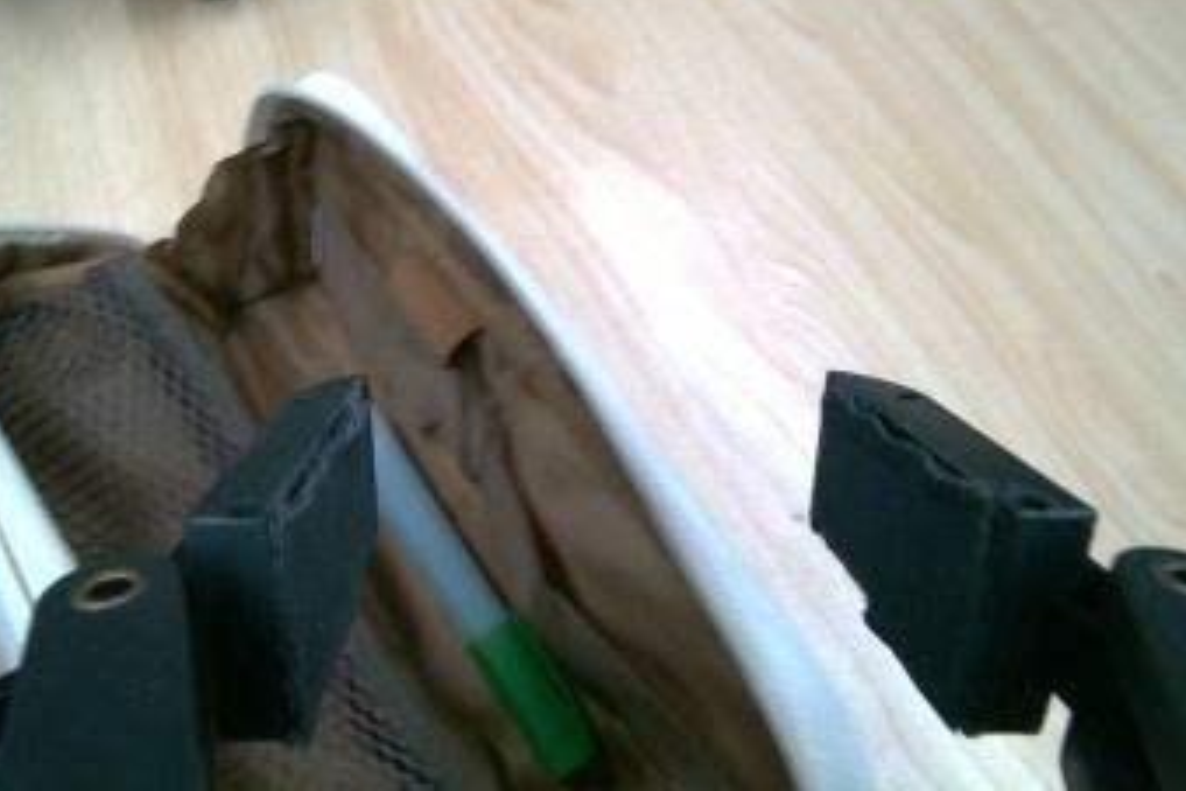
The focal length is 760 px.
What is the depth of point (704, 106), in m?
0.309
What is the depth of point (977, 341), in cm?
27.0
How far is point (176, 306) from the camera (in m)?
0.208
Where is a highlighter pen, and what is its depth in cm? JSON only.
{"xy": [512, 659], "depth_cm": 19.7}
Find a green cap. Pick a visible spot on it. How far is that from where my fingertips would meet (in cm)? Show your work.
Where the fingertips would meet: pixel (590, 415), depth ≈ 11.2 cm
Green cap: pixel (540, 698), depth ≈ 19.2 cm
Ahead = object depth - fingertip depth = 19.2 - 11.2 = 8.0 cm
Right of the fingertips ≈ -0.6 cm
Down from the fingertips ≈ 7.7 cm
Distance = √(ahead² + right² + down²) = √(8.0² + (-0.6)² + 7.7²) = 11.1 cm
